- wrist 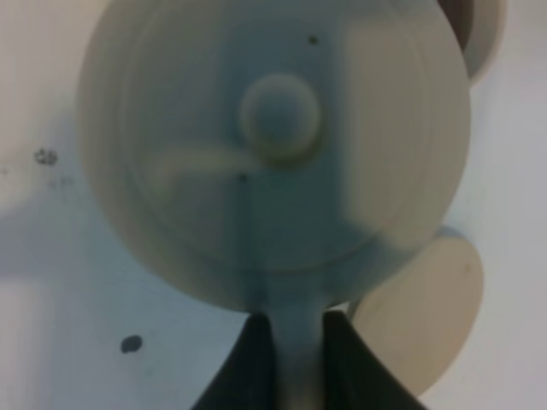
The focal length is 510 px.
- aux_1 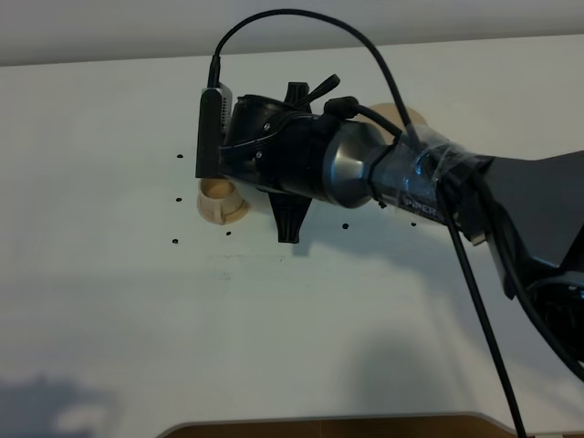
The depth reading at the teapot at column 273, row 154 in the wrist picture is 15.8 cm.
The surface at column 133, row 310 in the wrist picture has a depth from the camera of 19.5 cm.
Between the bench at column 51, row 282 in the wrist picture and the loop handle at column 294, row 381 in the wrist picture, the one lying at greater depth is the bench.
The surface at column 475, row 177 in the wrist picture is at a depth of 29.4 cm.
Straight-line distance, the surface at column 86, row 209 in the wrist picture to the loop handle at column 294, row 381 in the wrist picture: 10.4 cm.
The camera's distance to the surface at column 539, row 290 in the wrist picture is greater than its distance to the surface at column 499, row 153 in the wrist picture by 8.1 cm.
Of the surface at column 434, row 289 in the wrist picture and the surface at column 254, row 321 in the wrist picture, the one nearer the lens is the surface at column 254, row 321 in the wrist picture.
